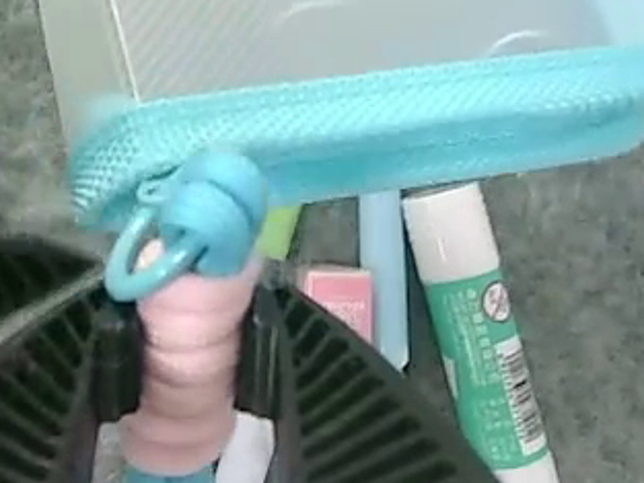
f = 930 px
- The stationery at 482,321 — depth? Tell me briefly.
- Depth: 0.23 meters.
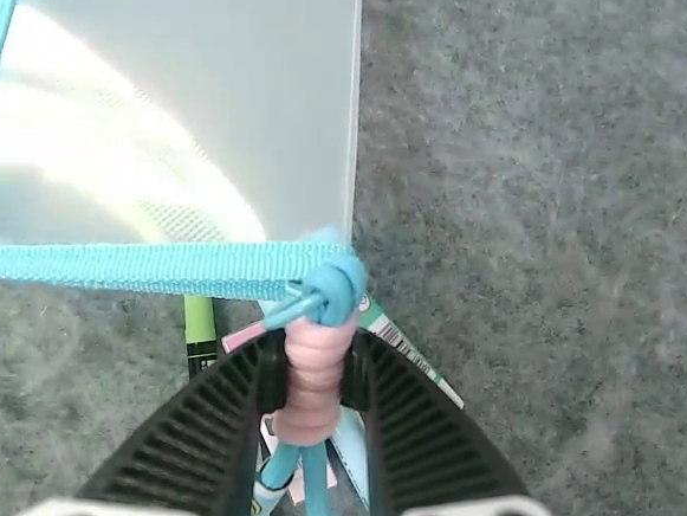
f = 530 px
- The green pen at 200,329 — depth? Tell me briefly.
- Depth: 0.19 meters.
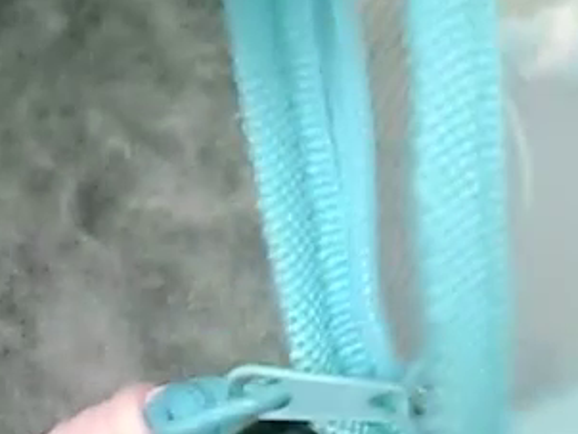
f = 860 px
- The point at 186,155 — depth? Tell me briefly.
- Depth: 0.17 meters.
